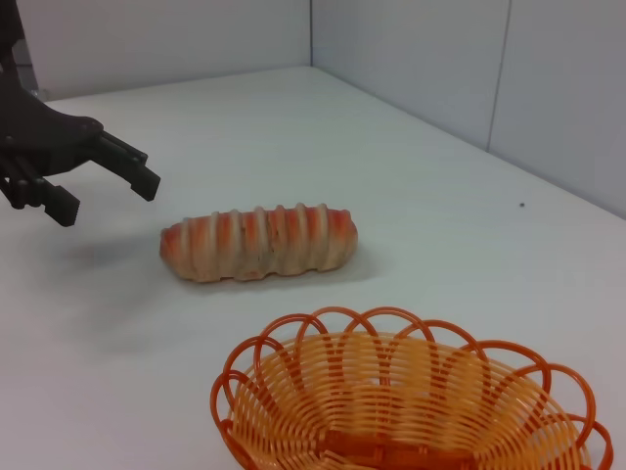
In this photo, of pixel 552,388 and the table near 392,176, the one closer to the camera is pixel 552,388.
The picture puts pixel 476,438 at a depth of 29.0 cm.
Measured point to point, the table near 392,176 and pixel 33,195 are 33.6 cm apart.
